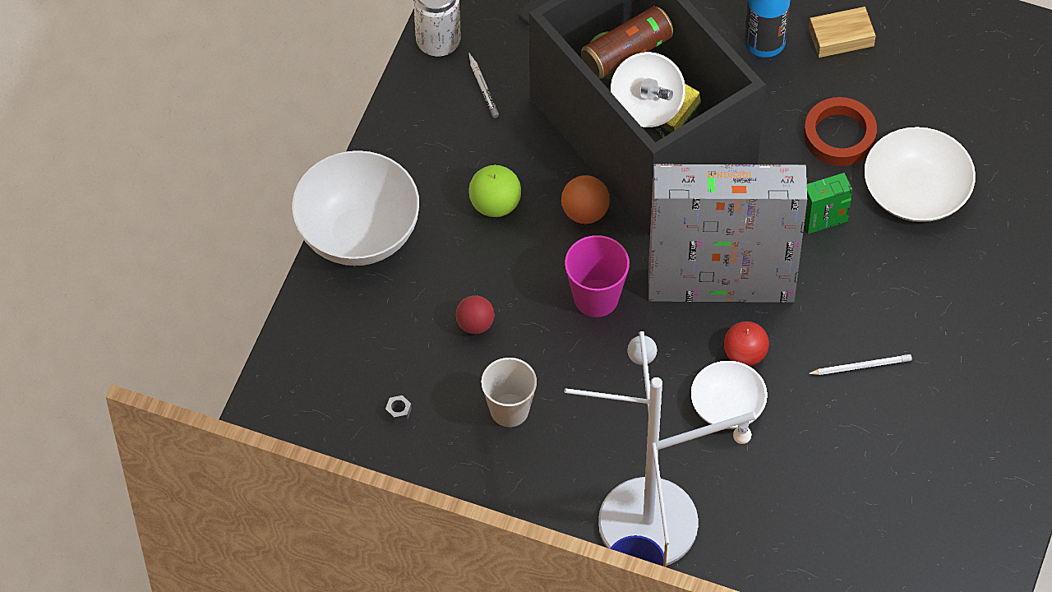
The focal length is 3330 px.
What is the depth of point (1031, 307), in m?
4.816
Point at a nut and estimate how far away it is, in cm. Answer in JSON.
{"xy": [396, 403], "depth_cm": 473.2}
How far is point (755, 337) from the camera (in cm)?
472.6
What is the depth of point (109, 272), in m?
5.707
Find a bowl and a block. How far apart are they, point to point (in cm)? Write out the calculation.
Bowl: at (634, 80), depth: about 482.4 cm
Block: at (842, 31), depth: about 502.8 cm
Gap in the image plane: about 33.2 cm
Depth gap = 502.8 - 482.4 = 20.4 cm
Distance = sqrt(gap in the image plane^2 + depth gap^2) = sqrt(33.2^2 + 20.4^2) = 39.0 cm
